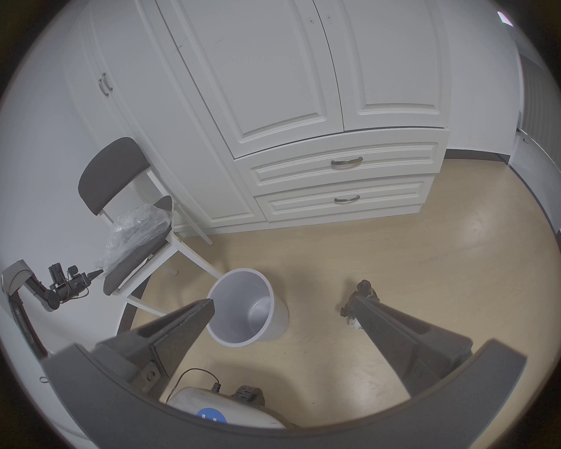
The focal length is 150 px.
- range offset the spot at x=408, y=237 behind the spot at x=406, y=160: 14.7 centimetres
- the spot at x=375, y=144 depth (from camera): 40.7 centimetres
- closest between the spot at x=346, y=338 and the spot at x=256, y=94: The spot at x=256, y=94
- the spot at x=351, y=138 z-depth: 40.5 centimetres
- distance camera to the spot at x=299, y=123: 41.5 centimetres
